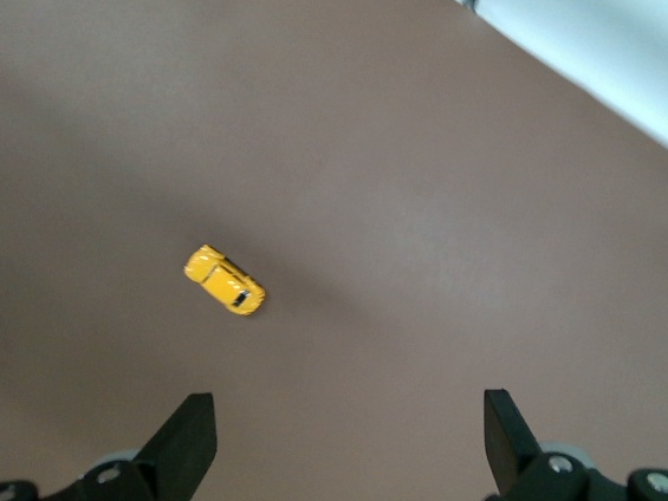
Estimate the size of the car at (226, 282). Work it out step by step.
Real size ≈ 10.8 cm
Endpoints: (191, 255), (258, 308)
Size in the image = √((258 − 191)² + (308 − 255)²) = 85 px
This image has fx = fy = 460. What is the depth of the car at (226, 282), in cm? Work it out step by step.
Depth = focal length × real size / size in the image = 460 × 10.8 / 85 = 58.4 cm
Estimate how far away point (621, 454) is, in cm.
60.0
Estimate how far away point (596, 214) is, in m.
0.610
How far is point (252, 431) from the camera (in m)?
0.598
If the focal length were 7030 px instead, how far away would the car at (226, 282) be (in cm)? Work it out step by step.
Depth = focal length × real size / size in the image = 7030 × 10.8 / 85 = 893.2 cm
